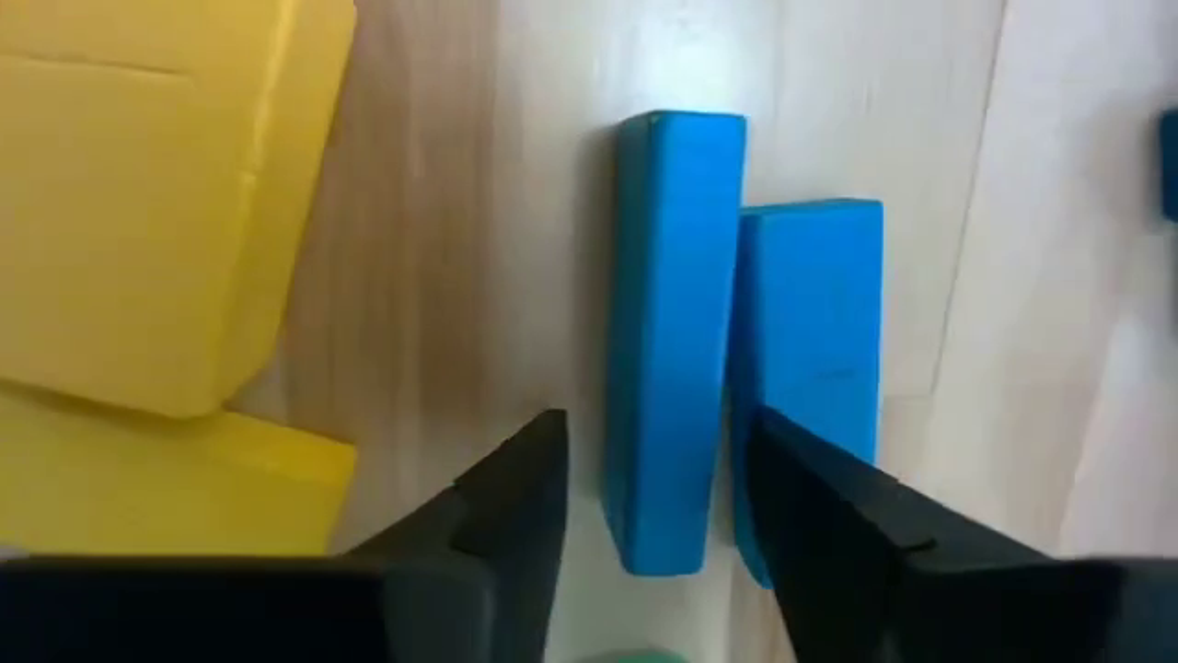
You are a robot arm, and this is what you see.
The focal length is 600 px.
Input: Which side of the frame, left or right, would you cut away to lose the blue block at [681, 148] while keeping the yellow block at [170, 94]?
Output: right
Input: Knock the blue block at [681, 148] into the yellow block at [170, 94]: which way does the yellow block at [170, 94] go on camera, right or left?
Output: left
